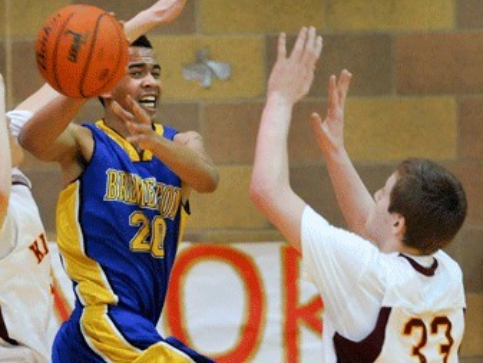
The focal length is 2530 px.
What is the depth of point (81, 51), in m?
7.508
